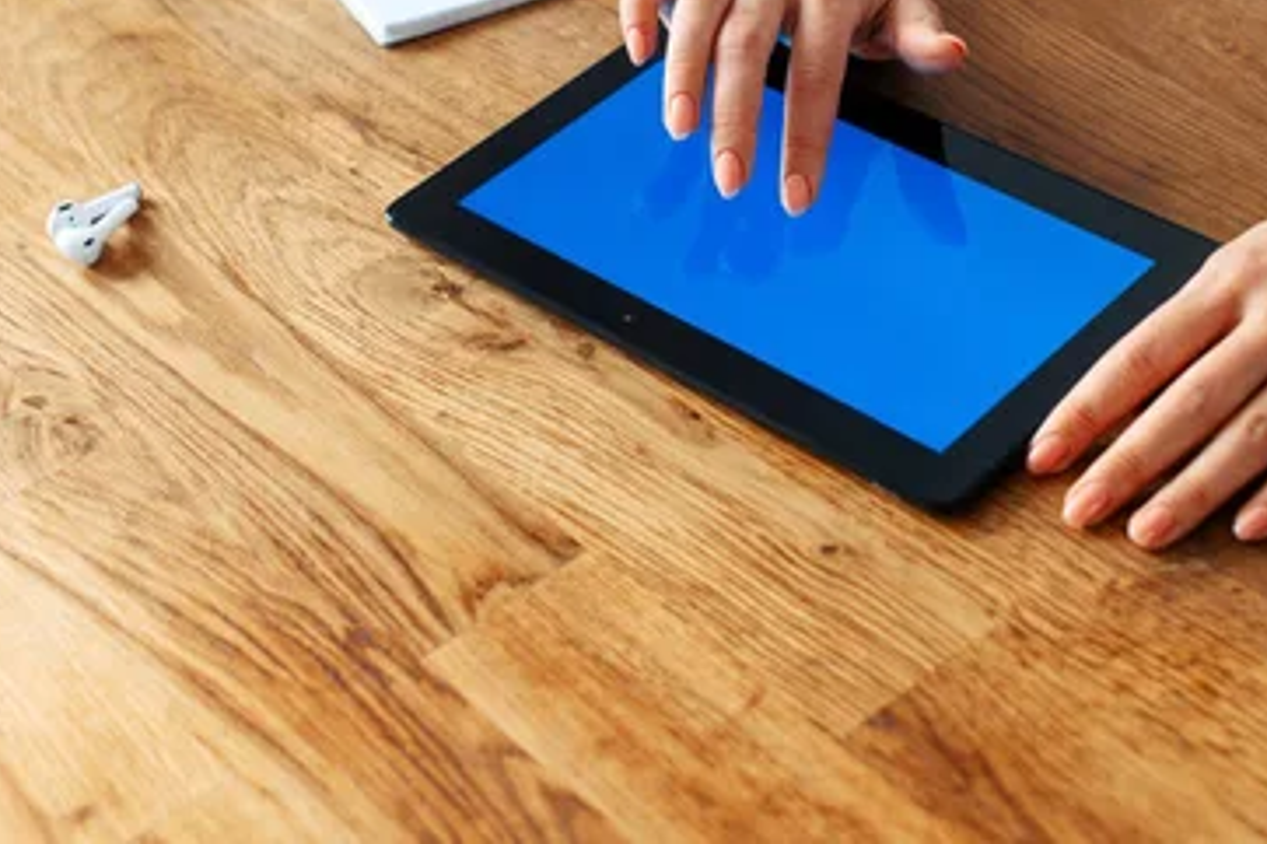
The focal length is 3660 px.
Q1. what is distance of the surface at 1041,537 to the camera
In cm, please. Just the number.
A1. 119.2

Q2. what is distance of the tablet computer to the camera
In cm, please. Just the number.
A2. 127.3

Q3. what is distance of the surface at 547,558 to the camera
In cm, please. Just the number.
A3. 119.6

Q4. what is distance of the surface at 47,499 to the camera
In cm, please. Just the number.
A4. 122.7

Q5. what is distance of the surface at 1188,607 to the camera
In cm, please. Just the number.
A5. 116.7

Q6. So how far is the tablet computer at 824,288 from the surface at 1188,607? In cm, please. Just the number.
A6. 18.2

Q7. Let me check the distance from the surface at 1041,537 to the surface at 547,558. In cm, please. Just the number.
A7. 16.1

